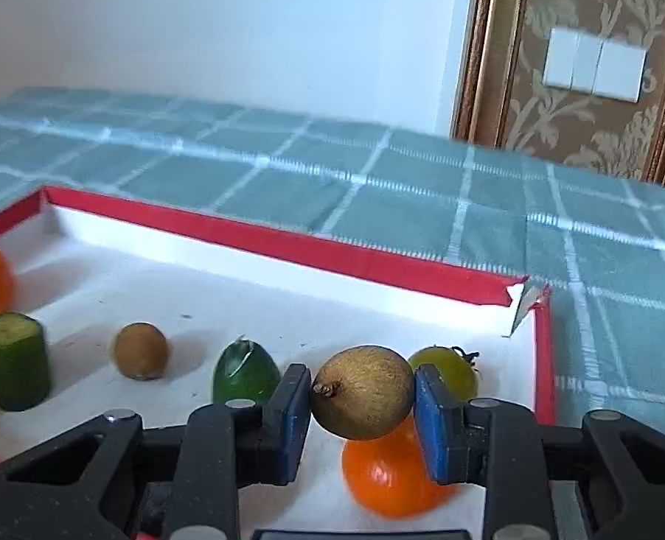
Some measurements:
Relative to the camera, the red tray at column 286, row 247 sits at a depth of 30.6 centimeters.
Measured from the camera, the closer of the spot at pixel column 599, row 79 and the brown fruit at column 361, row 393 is the brown fruit at column 361, row 393.
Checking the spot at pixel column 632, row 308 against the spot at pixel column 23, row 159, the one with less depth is the spot at pixel column 632, row 308.
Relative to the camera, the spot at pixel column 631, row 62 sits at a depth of 73.6 centimeters.
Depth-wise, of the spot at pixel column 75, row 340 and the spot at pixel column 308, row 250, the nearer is the spot at pixel column 75, row 340.
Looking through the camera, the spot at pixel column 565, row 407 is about 24.8 centimeters away.
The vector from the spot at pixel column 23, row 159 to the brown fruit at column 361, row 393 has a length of 46.8 centimeters.
